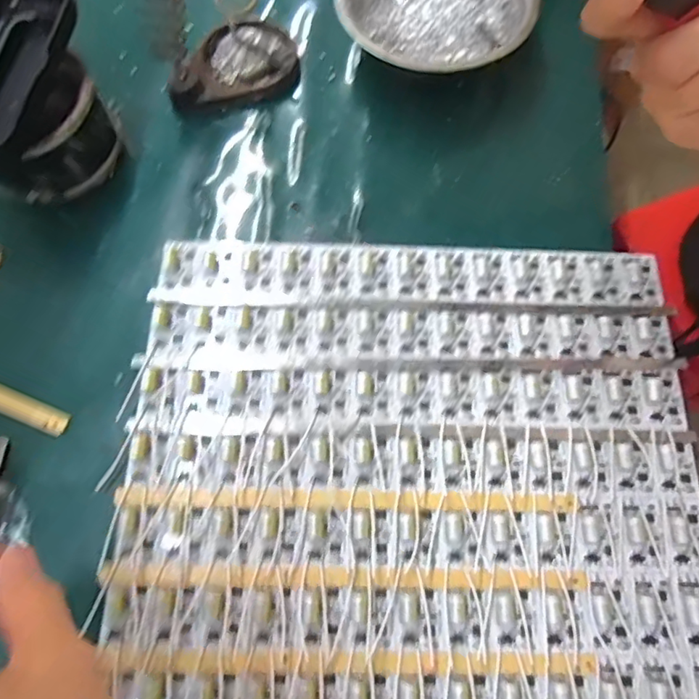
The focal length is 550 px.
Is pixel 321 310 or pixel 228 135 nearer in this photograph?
pixel 321 310

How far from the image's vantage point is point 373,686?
253 millimetres

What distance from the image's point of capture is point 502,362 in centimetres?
29.8

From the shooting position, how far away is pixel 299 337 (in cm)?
30.4

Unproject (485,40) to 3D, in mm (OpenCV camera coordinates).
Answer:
(93, -211, 358)

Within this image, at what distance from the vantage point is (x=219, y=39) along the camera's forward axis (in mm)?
372

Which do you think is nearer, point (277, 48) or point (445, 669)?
point (445, 669)

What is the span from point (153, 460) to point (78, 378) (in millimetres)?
65

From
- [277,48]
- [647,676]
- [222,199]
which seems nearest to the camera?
[647,676]

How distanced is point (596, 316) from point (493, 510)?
0.126 meters

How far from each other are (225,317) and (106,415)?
7.9 cm

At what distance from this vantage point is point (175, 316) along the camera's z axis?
308mm

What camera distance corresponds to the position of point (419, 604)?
0.262 metres

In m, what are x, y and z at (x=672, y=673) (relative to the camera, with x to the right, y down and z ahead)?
(0.148, 0.148, 0.253)

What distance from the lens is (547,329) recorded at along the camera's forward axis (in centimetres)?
30.4

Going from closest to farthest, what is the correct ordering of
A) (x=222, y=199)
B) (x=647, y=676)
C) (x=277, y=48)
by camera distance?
(x=647, y=676) → (x=222, y=199) → (x=277, y=48)

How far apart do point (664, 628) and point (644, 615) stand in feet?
0.033

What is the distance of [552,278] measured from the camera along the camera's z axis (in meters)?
0.313

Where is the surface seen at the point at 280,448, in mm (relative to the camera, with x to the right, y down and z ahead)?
(-35, 50, 281)

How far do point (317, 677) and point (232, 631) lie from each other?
1.74 inches

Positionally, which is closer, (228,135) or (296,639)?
(296,639)

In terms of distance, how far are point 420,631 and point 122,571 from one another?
143mm

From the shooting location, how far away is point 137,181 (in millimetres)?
343
